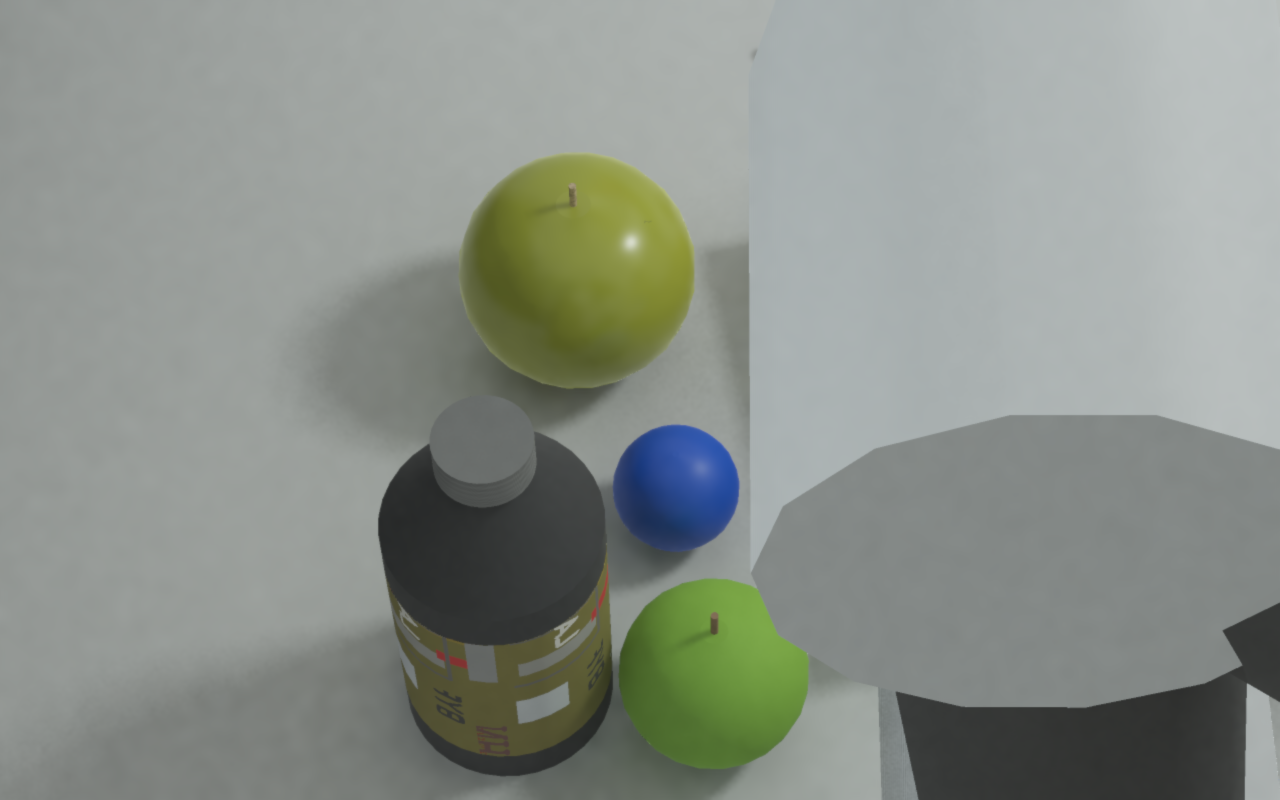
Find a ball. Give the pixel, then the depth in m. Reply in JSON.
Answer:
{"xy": [676, 488], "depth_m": 0.904}

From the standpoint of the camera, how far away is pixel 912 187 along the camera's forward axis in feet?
1.595

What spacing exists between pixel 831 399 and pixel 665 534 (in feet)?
1.433

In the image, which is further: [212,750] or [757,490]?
[212,750]

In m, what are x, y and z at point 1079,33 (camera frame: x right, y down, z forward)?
(0.079, -0.066, 0.496)

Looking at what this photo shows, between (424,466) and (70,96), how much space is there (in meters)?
0.317

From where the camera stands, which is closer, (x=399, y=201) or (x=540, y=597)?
(x=540, y=597)

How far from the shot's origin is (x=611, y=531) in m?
0.941

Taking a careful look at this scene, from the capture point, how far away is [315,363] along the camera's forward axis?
981 mm

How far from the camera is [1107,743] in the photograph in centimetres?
59.3

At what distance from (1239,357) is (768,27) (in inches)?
5.08

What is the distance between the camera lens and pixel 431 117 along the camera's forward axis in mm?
1042

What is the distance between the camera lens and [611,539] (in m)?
0.939

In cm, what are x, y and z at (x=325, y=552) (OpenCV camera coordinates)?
(-10.8, 5.2, 93.8)

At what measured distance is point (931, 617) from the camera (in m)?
0.510

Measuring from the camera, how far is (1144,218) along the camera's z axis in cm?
47.4

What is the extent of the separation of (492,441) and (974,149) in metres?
0.321

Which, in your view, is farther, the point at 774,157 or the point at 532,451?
the point at 532,451
